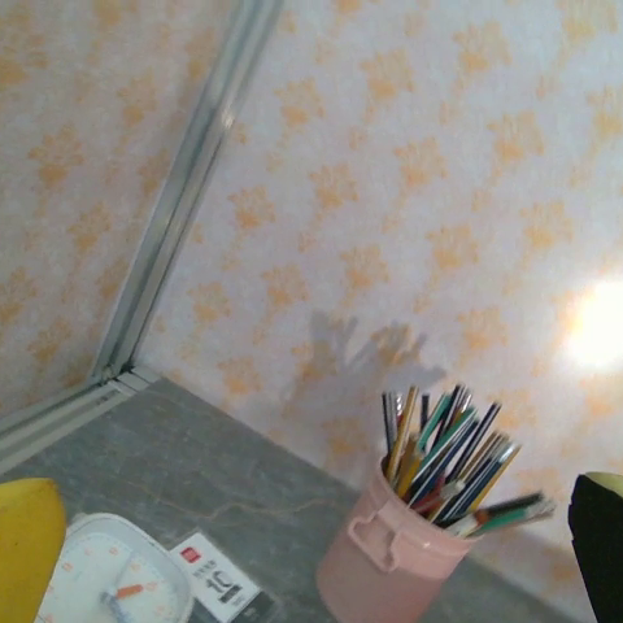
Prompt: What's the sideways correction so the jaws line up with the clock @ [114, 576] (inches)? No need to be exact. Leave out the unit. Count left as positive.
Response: 5

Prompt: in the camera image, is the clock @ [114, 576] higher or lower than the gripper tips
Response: lower

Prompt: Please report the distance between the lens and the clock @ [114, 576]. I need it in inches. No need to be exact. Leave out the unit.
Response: 12

